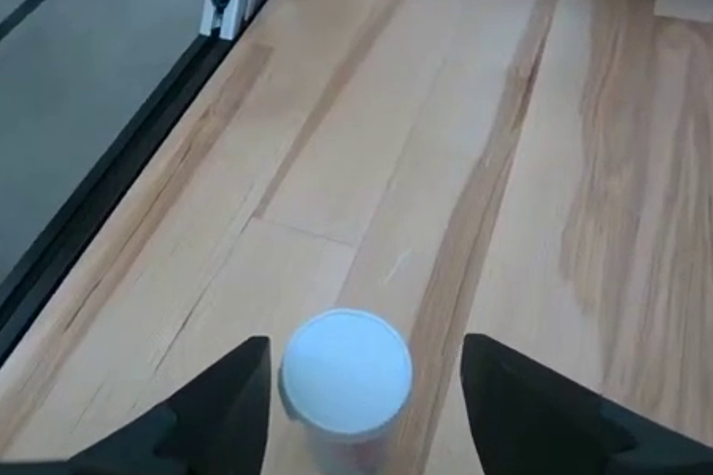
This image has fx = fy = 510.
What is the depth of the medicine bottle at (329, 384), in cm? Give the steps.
True size ≈ 2.5 cm
Edge pixels: (281, 364), (398, 414)
Size in the image = sqrt((398 - 281)^2 + (414 - 364)^2) = 127 px
Depth = focal length * true size / size in the image = 510 * 2.5 / 127 = 10.0 cm
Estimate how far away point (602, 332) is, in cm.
16.8
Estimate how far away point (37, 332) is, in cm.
18.0
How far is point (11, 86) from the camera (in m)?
1.370
